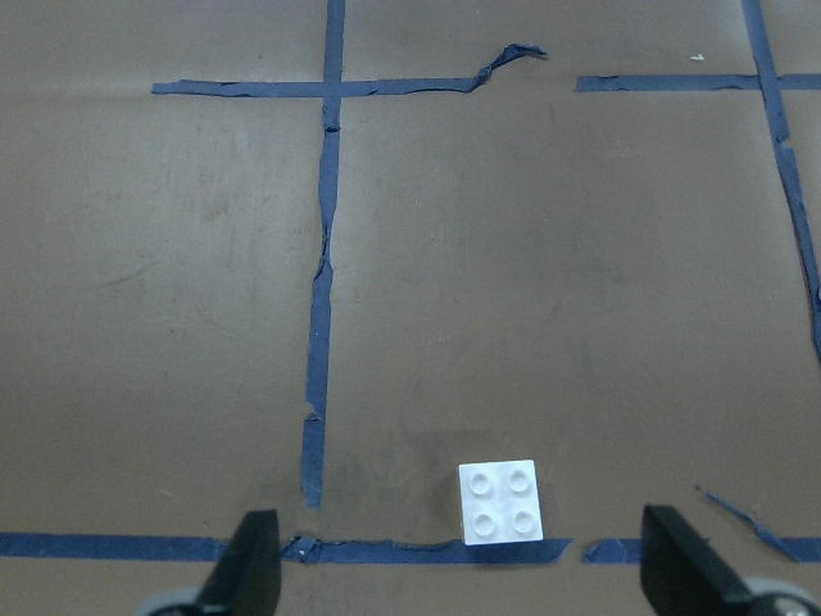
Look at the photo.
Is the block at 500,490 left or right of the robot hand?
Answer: Right.
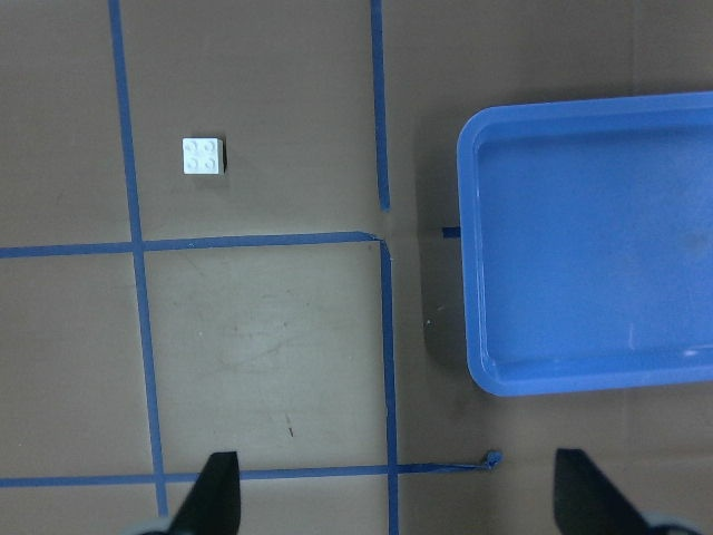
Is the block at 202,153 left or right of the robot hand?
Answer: Left.
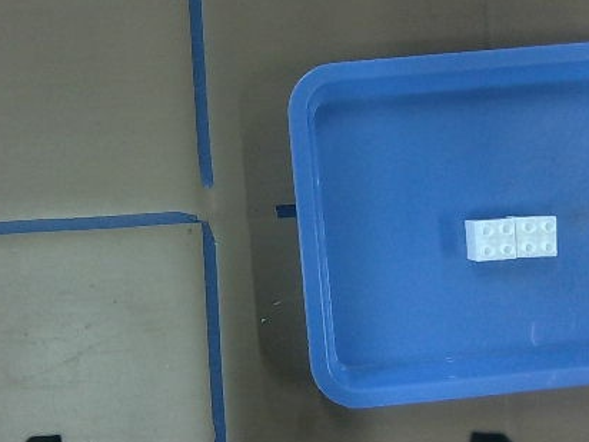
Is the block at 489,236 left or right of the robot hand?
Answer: Right.
